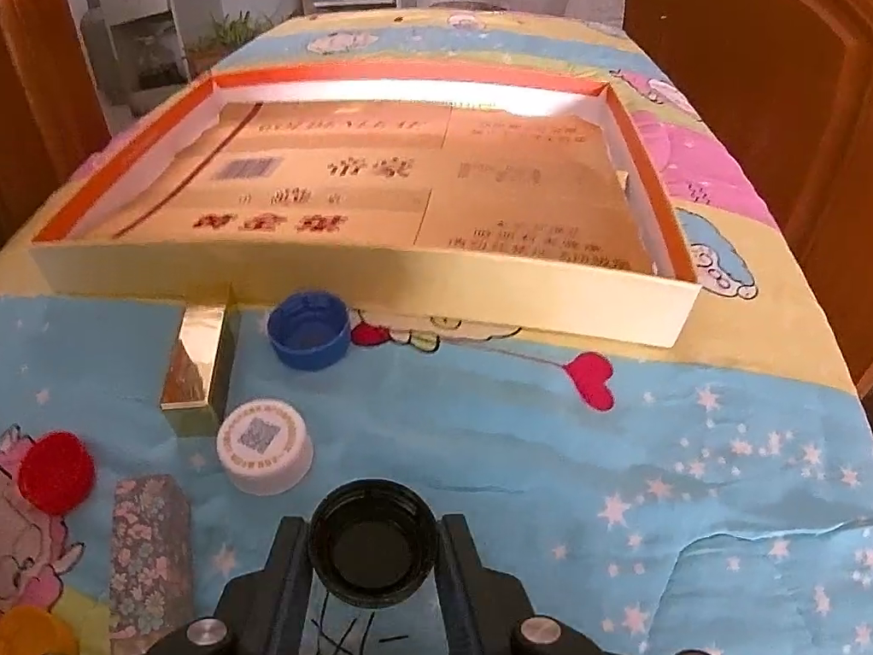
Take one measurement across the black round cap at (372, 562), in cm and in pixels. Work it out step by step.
Real size ~ 3.1 cm
Edge pixels: (372, 479), (372, 608)
Size in the image = 608 - 479 = 129 px
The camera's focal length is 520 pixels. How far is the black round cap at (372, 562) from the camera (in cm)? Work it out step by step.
Distance from the camera = focal length * real size / size in the image = 520 * 3.1 / 129 = 12.5 cm
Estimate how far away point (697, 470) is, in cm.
15.5
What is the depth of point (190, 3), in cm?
149.9
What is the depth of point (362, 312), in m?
0.207
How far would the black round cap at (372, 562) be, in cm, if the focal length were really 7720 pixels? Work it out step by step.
Distance from the camera = focal length * real size / size in the image = 7720 * 3.1 / 129 = 185.5 cm
